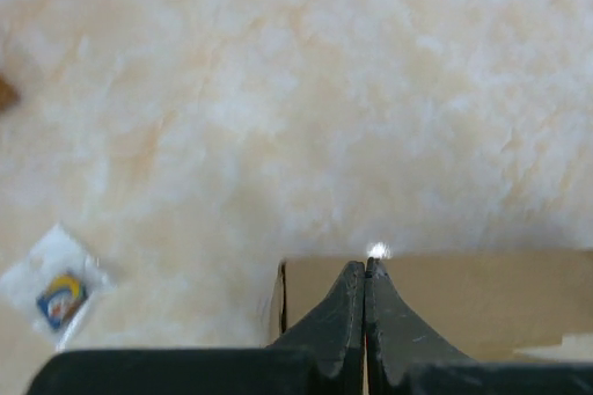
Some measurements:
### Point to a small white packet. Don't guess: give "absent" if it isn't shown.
x=59, y=285

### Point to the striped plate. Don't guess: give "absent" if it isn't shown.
absent

